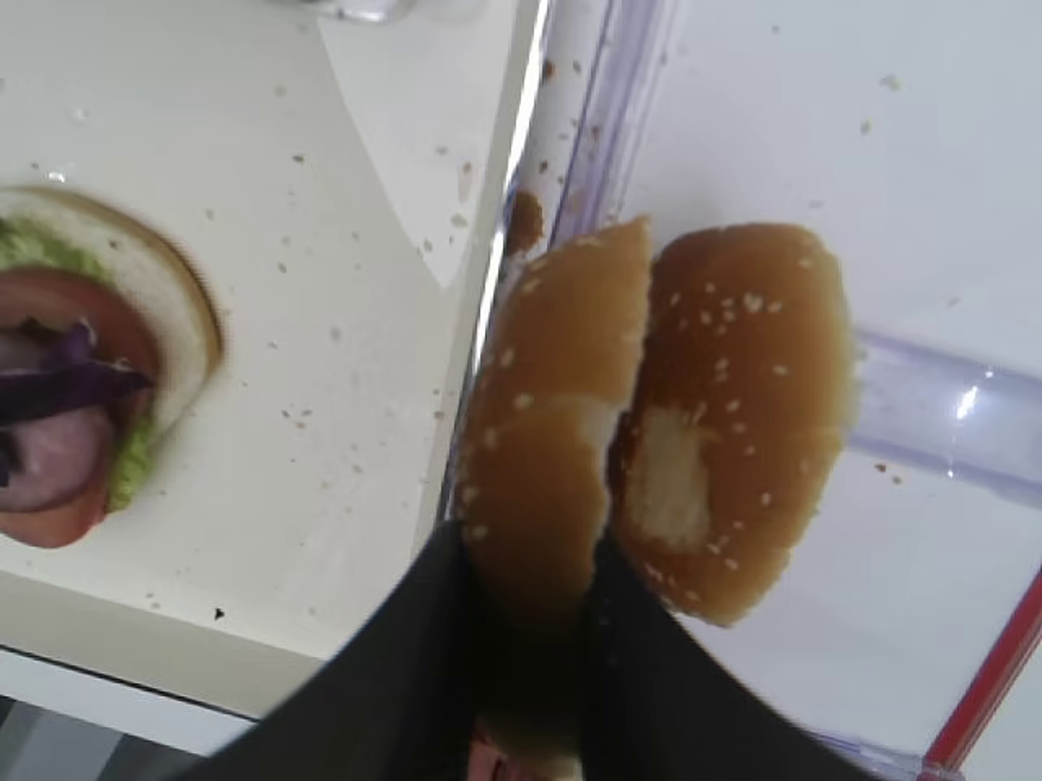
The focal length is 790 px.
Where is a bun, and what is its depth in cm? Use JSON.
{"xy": [728, 443], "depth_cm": 15.1}
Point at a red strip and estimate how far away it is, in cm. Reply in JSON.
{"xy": [1011, 651], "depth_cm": 25.4}
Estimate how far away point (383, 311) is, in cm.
23.6
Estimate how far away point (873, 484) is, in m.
0.239
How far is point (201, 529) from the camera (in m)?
0.277
